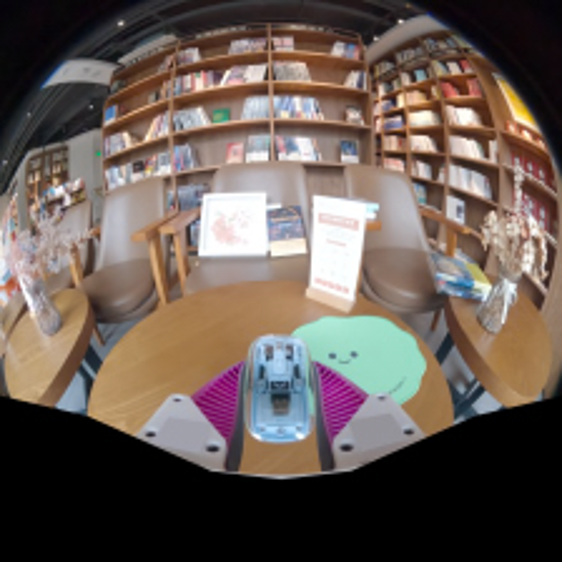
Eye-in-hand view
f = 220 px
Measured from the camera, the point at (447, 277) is 0.470 m away.
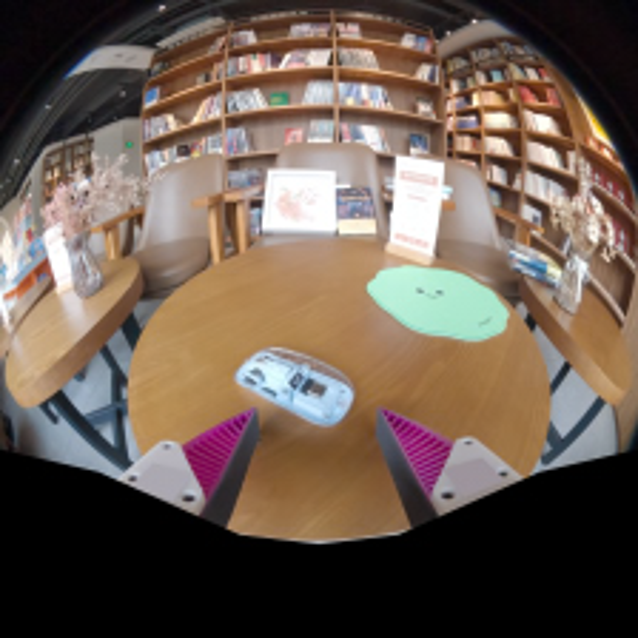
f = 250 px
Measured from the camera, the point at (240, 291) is 0.384 m away.
